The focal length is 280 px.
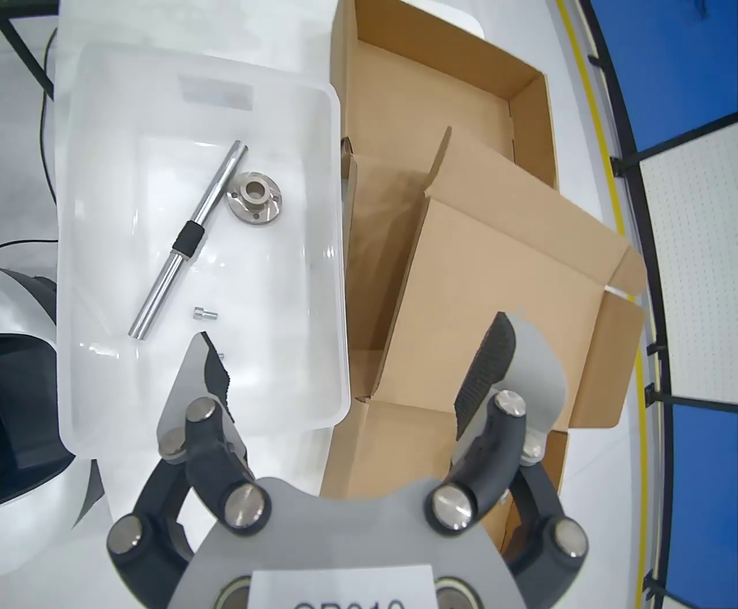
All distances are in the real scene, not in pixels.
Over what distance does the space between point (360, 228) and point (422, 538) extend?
0.266 meters

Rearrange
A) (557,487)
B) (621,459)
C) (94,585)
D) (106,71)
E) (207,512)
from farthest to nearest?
(621,459) > (94,585) > (557,487) > (207,512) > (106,71)

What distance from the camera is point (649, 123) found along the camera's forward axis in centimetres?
135.5

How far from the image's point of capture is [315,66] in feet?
1.113

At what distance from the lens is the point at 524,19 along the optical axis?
1491mm

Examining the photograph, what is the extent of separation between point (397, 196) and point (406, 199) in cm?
1.1

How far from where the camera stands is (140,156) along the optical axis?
270mm

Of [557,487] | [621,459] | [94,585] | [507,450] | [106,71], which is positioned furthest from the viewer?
[621,459]

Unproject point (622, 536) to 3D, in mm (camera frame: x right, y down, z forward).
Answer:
(1465, 1303, 1359)

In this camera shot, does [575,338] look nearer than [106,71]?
No

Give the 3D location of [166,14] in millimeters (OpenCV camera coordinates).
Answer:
(-229, -341, 292)

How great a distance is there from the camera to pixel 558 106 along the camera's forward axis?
1.457 m

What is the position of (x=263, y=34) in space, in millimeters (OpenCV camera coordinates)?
(-120, -332, 323)

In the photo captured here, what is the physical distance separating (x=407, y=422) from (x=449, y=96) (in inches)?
18.61

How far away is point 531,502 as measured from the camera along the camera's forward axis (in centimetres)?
7.1

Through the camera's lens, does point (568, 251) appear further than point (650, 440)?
No

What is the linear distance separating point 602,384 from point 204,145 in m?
0.552

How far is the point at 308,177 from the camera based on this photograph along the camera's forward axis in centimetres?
30.9

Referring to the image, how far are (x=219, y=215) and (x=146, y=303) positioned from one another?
112 mm

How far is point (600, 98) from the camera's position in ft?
5.276

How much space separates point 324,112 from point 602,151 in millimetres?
2104

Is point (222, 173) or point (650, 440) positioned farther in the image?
point (650, 440)

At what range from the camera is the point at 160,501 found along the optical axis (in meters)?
0.071
